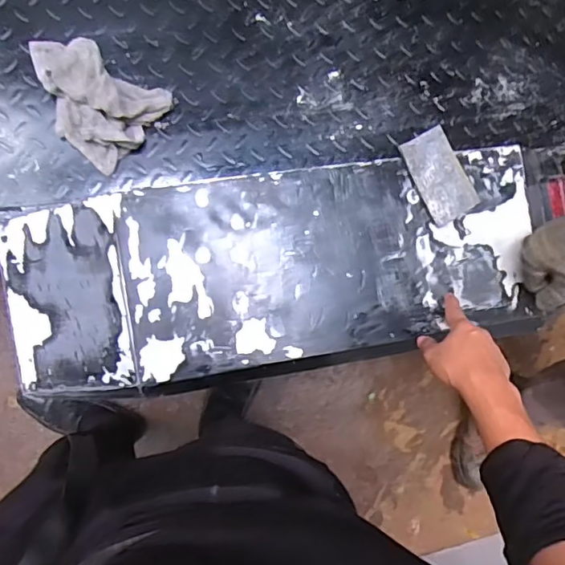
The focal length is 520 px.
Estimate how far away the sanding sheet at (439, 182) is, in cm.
67.8
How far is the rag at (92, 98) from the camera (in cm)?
69.0
